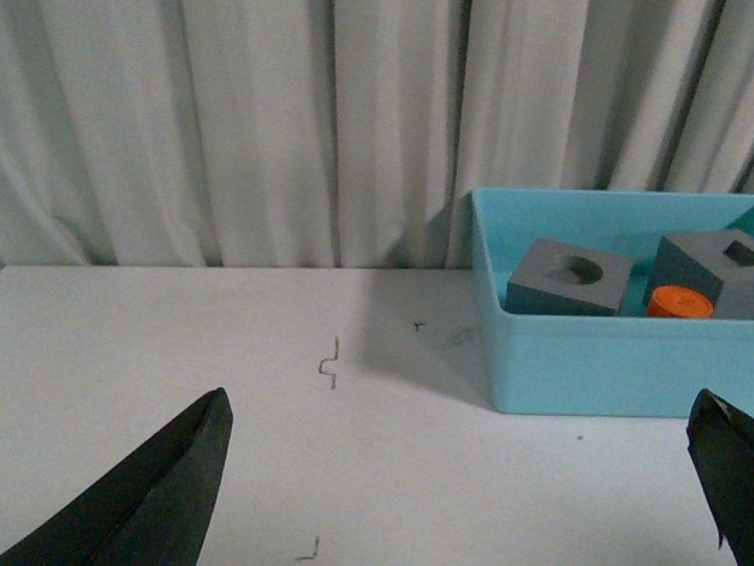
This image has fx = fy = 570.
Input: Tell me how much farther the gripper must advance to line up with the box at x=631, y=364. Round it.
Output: about 26 cm
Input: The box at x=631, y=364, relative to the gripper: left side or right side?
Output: right
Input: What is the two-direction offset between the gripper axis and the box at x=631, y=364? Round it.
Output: right: 17 cm, down: 20 cm
